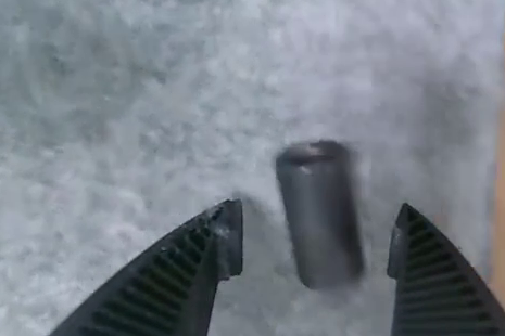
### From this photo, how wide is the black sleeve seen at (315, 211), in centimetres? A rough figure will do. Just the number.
2

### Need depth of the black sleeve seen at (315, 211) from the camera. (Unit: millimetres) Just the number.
122

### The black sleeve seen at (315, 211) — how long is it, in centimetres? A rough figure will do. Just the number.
4

